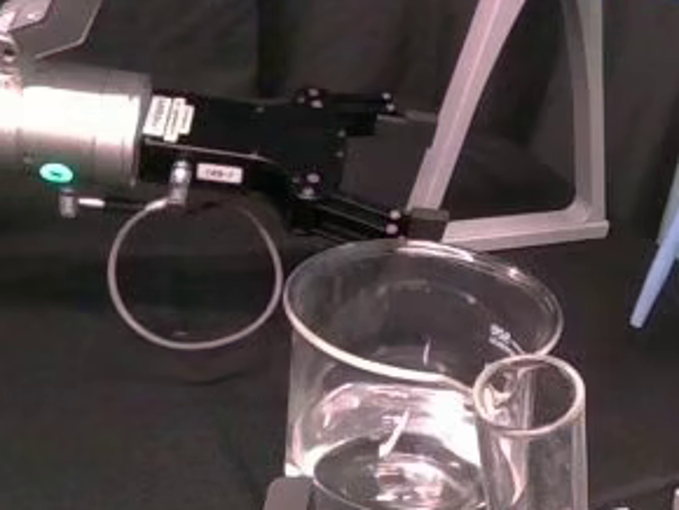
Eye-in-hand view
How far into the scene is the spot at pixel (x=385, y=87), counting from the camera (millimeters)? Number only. 966
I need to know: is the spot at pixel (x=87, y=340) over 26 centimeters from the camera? Yes.
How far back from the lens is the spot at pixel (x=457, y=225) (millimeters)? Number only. 650
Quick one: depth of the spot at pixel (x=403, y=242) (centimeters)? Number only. 35.7
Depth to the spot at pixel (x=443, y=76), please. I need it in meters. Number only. 0.972
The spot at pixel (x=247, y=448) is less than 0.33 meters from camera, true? No.
